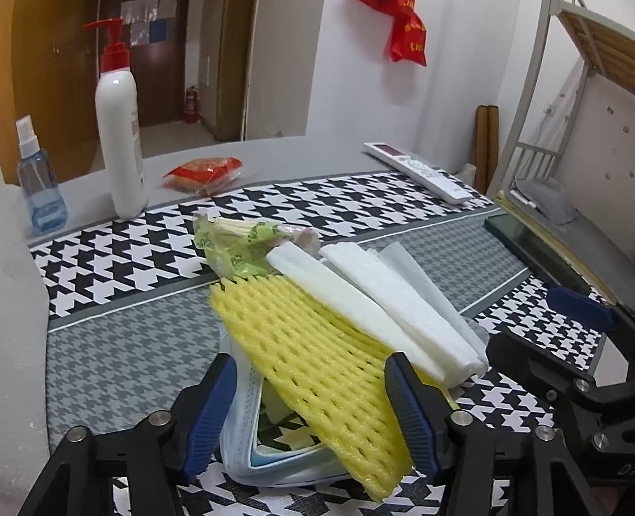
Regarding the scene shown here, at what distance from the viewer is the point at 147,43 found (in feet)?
7.608

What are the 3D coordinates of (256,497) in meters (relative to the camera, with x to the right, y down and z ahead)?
(-0.028, 0.110, 0.106)

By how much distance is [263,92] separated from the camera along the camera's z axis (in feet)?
5.173

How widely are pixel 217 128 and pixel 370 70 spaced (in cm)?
178.9

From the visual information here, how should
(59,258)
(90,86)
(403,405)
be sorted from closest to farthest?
(403,405) < (59,258) < (90,86)

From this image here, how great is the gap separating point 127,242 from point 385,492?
0.262 m

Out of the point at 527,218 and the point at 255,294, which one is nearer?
the point at 255,294

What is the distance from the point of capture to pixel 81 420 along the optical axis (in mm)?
111

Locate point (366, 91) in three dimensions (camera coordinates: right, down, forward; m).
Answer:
(0.239, -0.816, 1.306)

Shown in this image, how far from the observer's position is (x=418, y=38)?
1.117 meters

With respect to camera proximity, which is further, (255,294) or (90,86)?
(90,86)

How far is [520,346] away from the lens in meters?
0.101

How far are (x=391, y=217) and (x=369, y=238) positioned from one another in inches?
2.23

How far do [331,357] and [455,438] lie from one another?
0.205ft

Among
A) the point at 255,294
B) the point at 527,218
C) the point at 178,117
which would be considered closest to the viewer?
the point at 255,294

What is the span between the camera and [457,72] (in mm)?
1465

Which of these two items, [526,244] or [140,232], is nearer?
[140,232]

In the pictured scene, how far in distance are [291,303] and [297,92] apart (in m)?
1.404

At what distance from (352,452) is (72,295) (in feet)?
0.737

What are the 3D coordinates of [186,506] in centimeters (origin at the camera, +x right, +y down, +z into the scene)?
(-6.0, 11.3, 9.4)

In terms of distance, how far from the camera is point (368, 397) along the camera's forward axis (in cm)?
10.4

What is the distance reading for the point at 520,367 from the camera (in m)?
0.098

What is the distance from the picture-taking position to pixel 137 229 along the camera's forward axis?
9.74 inches
